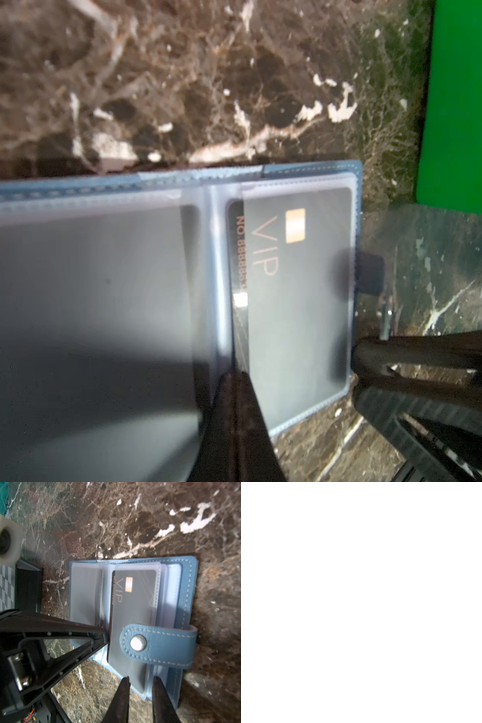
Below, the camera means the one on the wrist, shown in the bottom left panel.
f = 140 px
Q: how far are the fingertips from the black VIP card at (136,599), in m? Answer in a sentence.
=> The distance separating the black VIP card at (136,599) from the fingertips is 0.057 m.
Operator check: the card holder at (188,587) left or right of TCP? Answer in a sentence.
=> The side of the gripper that the card holder at (188,587) is on is the right.
Please report the up or down distance, in the wrist camera image, between the gripper's pointing line and the card holder at (188,587). (in m) Answer in a sentence.
=> According to the wrist camera, the card holder at (188,587) sits relative to the claw's center line at 0.060 m up.
